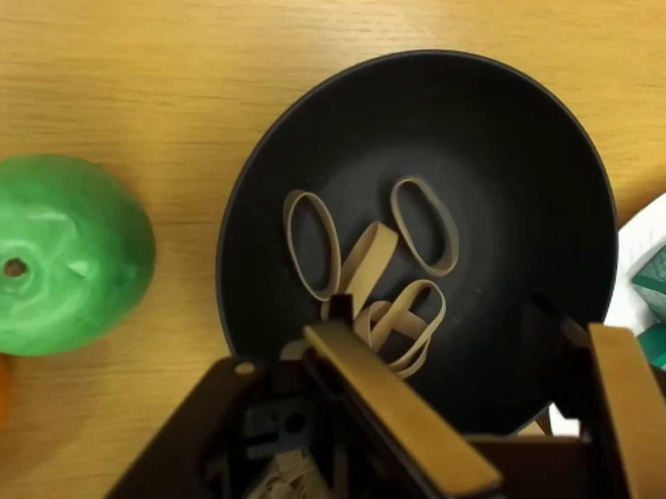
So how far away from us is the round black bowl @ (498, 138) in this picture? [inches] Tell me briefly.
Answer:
The depth is 9.2 inches.
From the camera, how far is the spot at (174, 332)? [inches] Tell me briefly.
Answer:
The camera is 10.0 inches from the spot at (174, 332).
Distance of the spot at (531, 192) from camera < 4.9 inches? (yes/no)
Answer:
No
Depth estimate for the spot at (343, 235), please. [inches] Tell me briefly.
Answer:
The depth is 10.1 inches.
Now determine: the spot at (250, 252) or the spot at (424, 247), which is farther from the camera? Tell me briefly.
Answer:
The spot at (424, 247), I'd say.
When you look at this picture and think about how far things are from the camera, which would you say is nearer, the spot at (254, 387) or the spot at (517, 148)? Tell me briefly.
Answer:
Closer: the spot at (254, 387)
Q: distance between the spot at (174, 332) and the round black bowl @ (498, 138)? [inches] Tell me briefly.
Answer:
7.2 inches or so.
